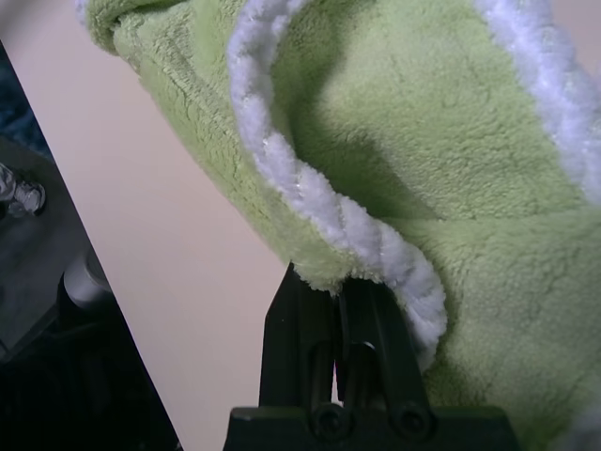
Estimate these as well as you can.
How far is pixel 353,235 from me, looking through this camera? No need to be exact. Reply in plain English. Answer: The range from the camera to pixel 353,235 is 10 cm.
How far is pixel 132,132 from me, looking through this camera? No need to be exact. Reply in plain English. Answer: The range from the camera to pixel 132,132 is 25 cm.
How far is pixel 453,25 from me, looking through this camera? No need to be exact. Reply in plain English. Answer: The range from the camera to pixel 453,25 is 13 cm.
How far is pixel 530,204 from me, looking through this camera? No need to be exact. Reply in plain English. Answer: The range from the camera to pixel 530,204 is 11 cm.
How far is pixel 169,291 from me, looking through this camera? No need to be exact. Reply in plain English. Answer: The range from the camera to pixel 169,291 is 22 cm.
How far is pixel 103,167 from me, looking through this camera? No need to be exact. Reply in plain English. Answer: The range from the camera to pixel 103,167 is 26 cm.
What distance is pixel 84,311 from the camera at? No need to be exact. Reply in plain English. Answer: Pixel 84,311 sits 40 cm from the camera.
What's the as-the-crow-flies distance from pixel 353,235 to pixel 169,291? No need to be exact. Reply in plain English. Answer: The vector from pixel 353,235 to pixel 169,291 has a length of 16 cm.
